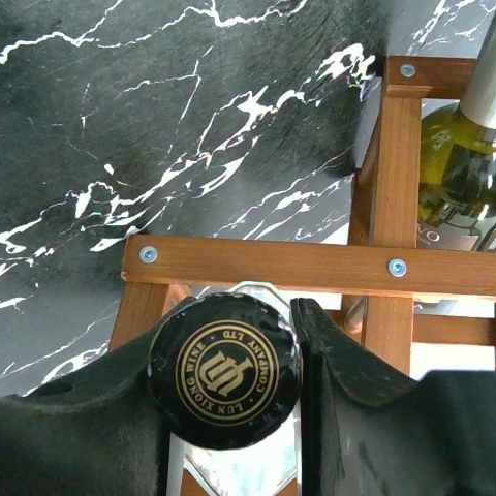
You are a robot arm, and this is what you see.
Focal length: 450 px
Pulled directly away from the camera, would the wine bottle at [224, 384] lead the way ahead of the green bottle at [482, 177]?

no

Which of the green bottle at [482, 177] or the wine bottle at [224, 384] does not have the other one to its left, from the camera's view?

the wine bottle

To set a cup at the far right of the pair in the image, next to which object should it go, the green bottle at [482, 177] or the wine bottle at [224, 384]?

the green bottle

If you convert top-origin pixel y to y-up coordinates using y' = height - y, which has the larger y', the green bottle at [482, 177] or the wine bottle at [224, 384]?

the green bottle

